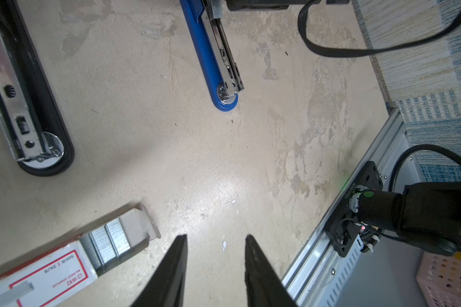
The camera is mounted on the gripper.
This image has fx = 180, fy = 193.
Shifting my gaze from the black stapler at (14, 88) to the staples at (106, 245) in this shot, do my eyes move left or right?
a. left
b. right
b
If the arm was aimed at the black stapler at (14, 88) but stopped at the staples at (106, 245), on which side of its target did it miss, right or left?
a. right
b. left
a
